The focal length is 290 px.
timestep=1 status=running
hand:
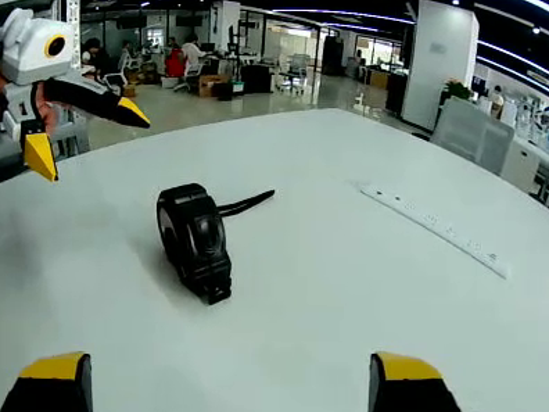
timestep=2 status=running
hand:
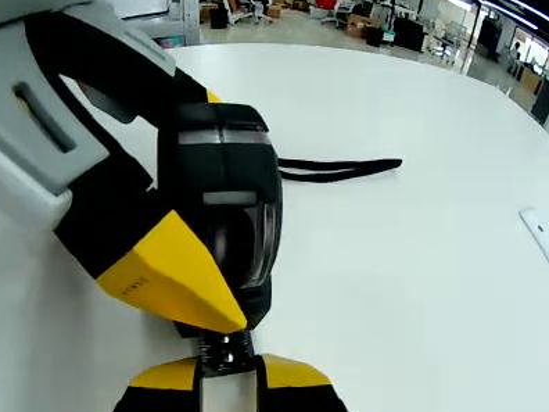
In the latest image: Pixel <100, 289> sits 0.4 feet from the camera.
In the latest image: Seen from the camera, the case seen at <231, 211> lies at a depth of 0.3 feet.
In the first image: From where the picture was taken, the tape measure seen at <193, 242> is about 0.8 feet away.
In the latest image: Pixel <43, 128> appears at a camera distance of 0.2 feet.
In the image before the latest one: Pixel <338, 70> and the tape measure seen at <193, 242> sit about 20.7 feet from each other.
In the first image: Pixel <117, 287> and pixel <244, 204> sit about 0.7 feet from each other.
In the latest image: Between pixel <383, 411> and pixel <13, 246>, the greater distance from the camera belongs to pixel <13, 246>.
